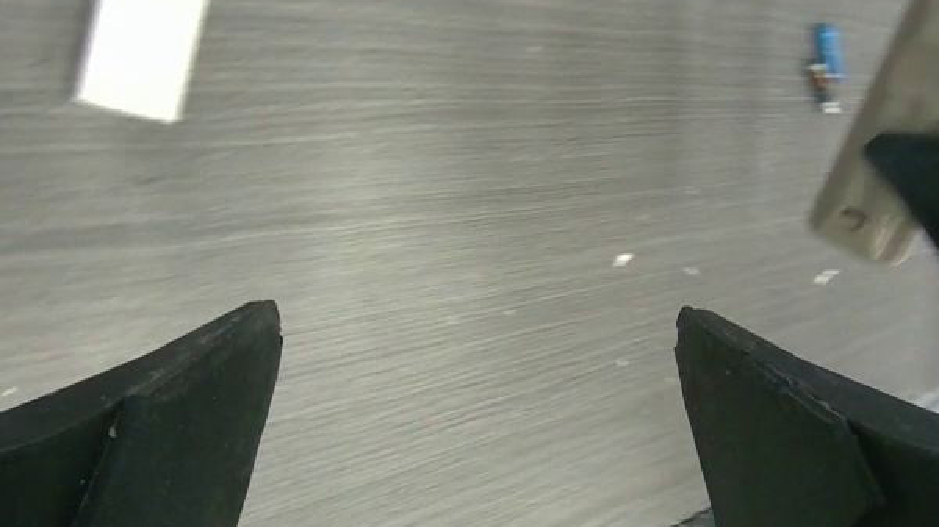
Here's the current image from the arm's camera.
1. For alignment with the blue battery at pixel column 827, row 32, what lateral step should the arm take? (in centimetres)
About 23.9 centimetres to the right, I think.
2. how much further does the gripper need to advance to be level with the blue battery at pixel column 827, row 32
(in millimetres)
Roughly 326 millimetres.
